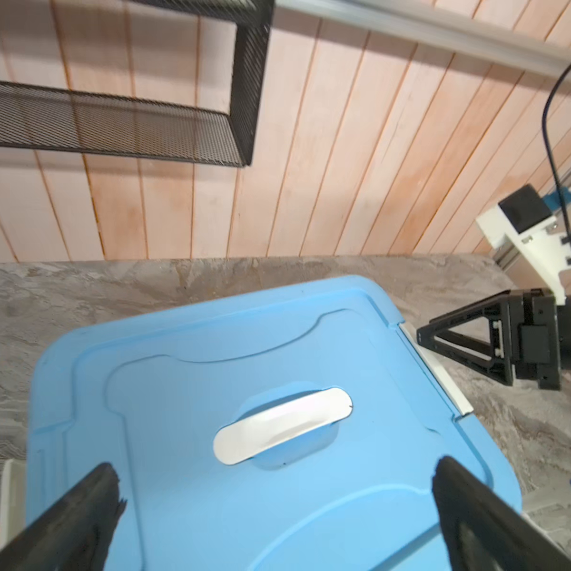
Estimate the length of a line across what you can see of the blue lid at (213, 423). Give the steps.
Real span ≈ 34.7 cm
Edges: (28, 423), (481, 423)
Span in pixels = 481 − 28 = 453 px
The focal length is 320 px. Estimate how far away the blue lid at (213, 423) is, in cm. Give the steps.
Distance = focal length × real span / span in pixels = 320 × 34.7 / 453 = 24.5 cm
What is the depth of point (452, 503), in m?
0.083
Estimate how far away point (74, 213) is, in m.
0.463
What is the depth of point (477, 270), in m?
0.751
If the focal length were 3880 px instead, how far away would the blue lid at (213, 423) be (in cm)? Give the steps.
Distance = focal length × real span / span in pixels = 3880 × 34.7 / 453 = 297.2 cm
